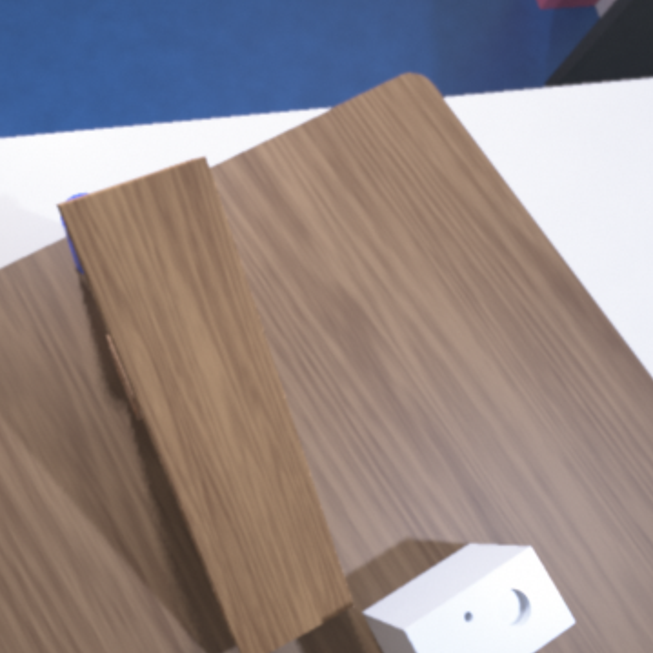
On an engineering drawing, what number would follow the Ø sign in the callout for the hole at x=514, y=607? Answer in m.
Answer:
Approx. 0.018m.
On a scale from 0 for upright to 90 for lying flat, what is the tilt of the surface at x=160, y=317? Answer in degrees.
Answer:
Approx. 60°.
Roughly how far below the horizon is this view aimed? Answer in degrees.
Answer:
Approx. 68°.
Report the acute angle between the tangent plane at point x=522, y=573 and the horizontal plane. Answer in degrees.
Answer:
Approx. 0°.
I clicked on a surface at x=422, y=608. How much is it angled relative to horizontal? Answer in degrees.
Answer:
Approx. 89°.
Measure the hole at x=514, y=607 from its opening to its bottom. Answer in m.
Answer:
Approx. 0.006m.
